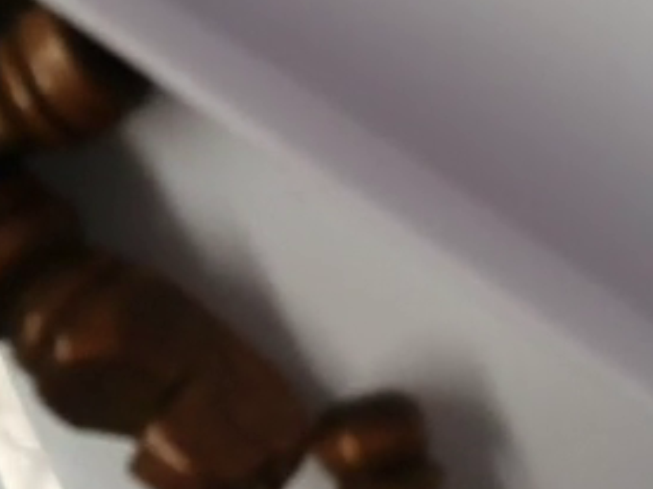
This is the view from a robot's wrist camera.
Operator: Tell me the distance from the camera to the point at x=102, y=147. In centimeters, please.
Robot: about 11.9 cm
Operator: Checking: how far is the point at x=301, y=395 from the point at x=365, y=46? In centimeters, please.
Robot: about 3.4 cm
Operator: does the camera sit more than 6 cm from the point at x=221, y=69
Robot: yes
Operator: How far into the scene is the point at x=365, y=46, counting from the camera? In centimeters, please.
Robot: about 11.3 cm
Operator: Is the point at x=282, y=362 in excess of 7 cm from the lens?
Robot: yes
